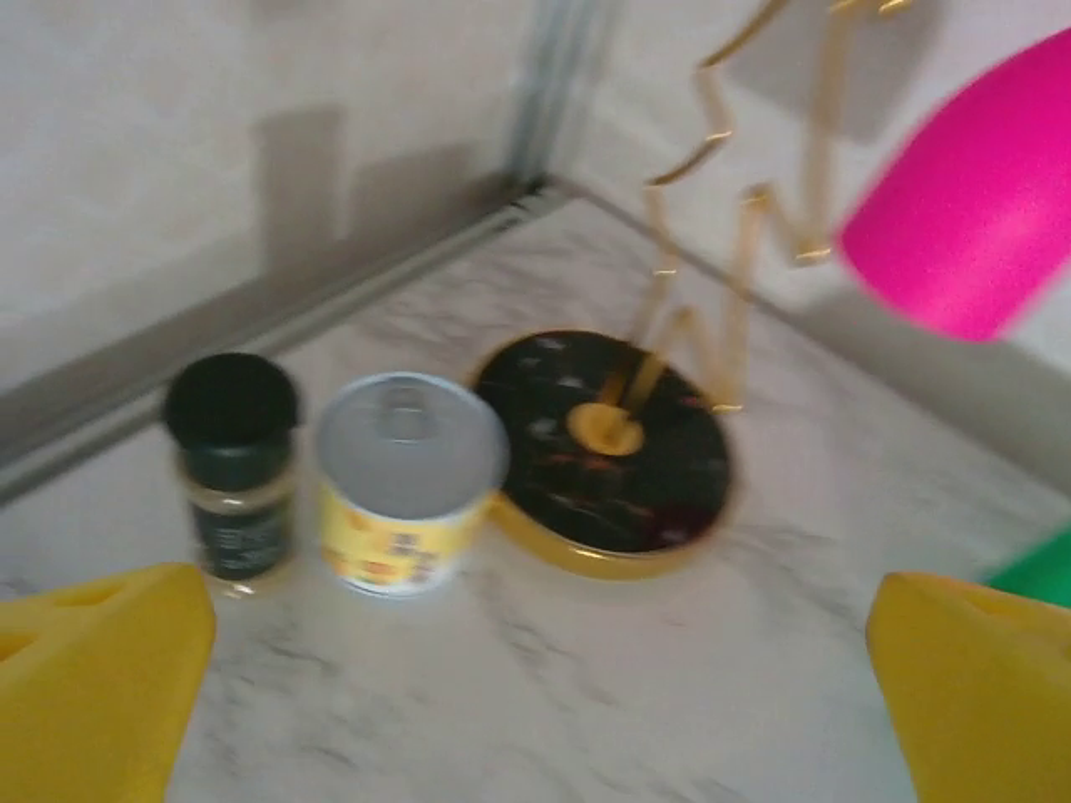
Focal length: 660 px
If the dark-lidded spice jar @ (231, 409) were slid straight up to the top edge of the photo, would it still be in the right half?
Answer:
no
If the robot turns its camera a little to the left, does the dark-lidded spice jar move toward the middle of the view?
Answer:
yes
